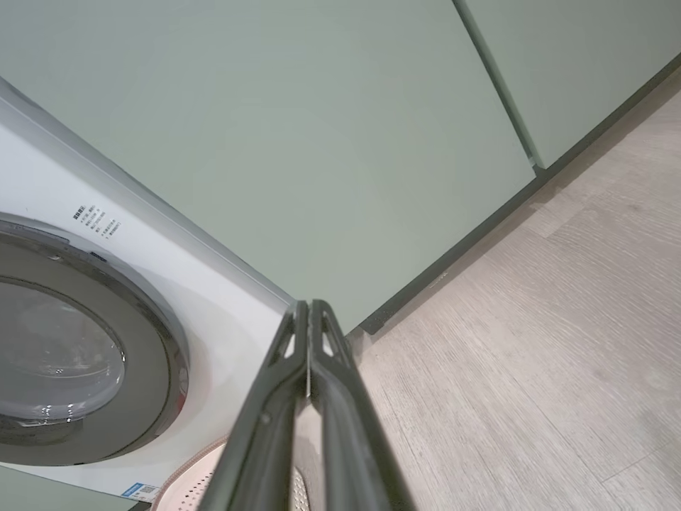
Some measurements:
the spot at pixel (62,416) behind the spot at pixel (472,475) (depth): 94 mm
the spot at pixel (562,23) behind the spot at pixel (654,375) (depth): 82 mm
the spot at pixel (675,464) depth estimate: 357 mm
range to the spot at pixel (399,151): 516 mm
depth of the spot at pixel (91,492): 685 mm
